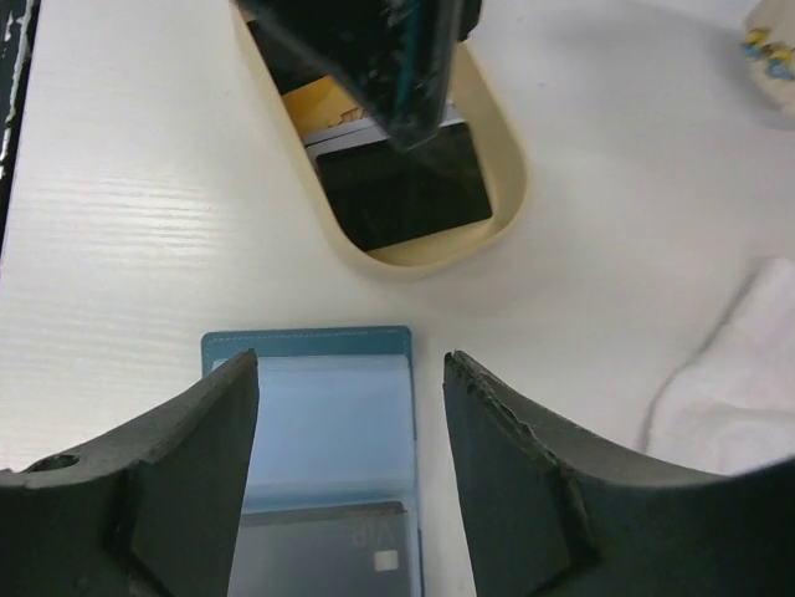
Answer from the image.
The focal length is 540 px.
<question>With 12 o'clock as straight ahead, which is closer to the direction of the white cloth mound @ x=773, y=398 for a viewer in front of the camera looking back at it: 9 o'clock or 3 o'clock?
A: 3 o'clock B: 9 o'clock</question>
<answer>B</answer>
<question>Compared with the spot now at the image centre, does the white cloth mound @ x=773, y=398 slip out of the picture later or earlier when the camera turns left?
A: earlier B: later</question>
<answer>A</answer>
